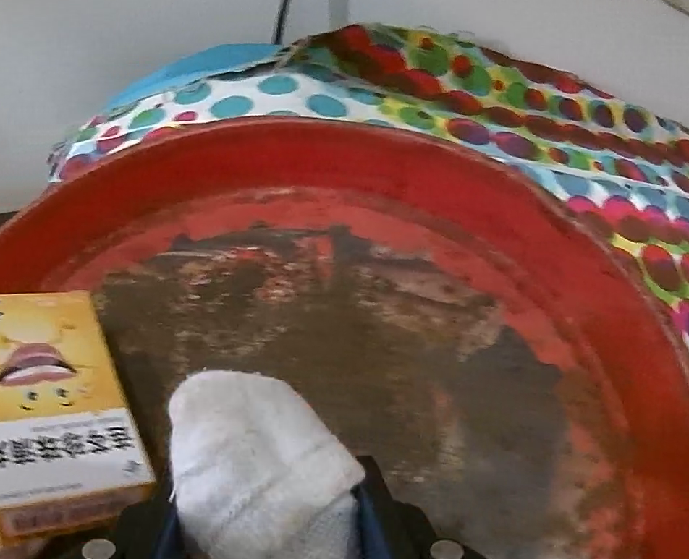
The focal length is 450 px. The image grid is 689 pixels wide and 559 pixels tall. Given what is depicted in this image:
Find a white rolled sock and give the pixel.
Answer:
(256, 455)

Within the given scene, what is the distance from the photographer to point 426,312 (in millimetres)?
178

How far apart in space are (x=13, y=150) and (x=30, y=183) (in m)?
0.053

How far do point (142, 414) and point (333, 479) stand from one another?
0.295 ft

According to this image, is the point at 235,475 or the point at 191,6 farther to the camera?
the point at 191,6

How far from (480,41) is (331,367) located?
0.904 feet

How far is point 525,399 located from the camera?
154 mm

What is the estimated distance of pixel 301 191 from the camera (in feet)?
0.727

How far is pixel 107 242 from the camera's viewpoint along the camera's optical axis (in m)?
0.202

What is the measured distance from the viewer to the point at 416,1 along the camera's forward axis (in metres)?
0.277

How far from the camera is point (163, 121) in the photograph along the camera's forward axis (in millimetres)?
233

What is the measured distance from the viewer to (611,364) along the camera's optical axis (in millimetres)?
155

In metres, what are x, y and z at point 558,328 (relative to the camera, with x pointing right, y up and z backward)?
(0.092, -0.018, -0.174)

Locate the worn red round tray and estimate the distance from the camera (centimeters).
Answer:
(640,353), 14.2 centimeters

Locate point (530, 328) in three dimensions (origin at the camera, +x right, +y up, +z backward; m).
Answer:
(0.078, -0.018, -0.174)

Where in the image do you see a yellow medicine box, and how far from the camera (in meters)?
(50,404), 0.107 meters

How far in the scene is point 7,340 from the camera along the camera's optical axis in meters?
0.114

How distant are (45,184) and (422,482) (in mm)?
517

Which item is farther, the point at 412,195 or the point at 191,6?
the point at 191,6

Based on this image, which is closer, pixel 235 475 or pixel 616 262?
pixel 235 475
